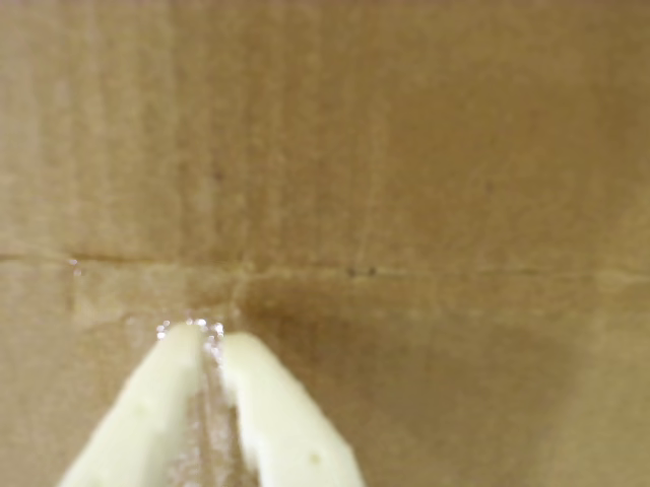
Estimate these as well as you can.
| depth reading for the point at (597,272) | 9.5 centimetres. |
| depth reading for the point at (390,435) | 10.2 centimetres. |
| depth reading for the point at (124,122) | 9.1 centimetres. |
